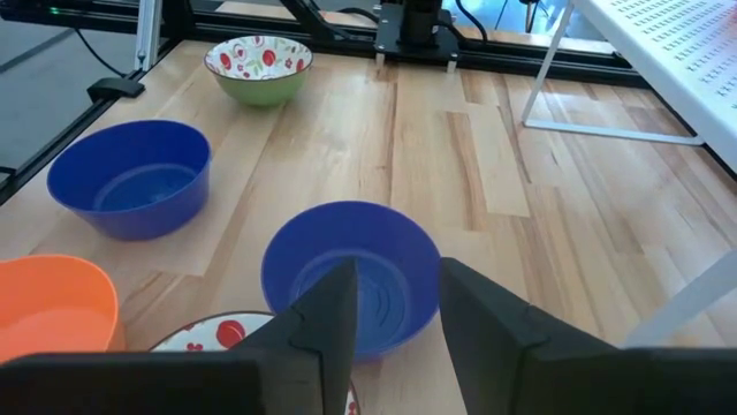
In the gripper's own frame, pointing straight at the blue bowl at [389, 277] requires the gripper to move down.
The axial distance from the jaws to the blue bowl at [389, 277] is 16.1 cm.
